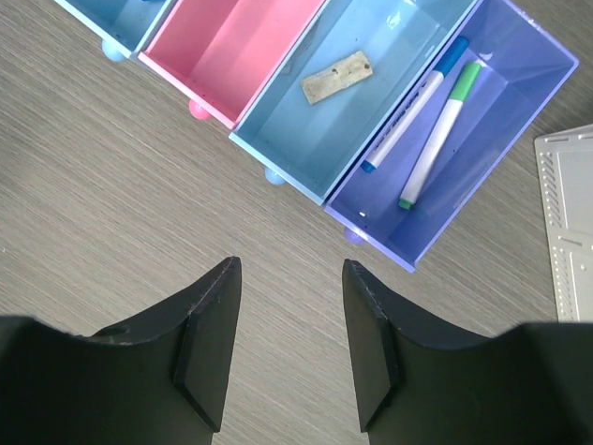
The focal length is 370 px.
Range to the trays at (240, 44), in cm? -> Somewhere near 29.1 centimetres.
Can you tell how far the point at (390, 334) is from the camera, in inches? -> I'd estimate 3.0 inches.
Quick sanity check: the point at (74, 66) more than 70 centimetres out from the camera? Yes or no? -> No
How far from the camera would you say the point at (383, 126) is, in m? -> It's about 0.233 metres away.
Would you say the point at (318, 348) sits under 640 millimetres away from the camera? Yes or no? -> Yes
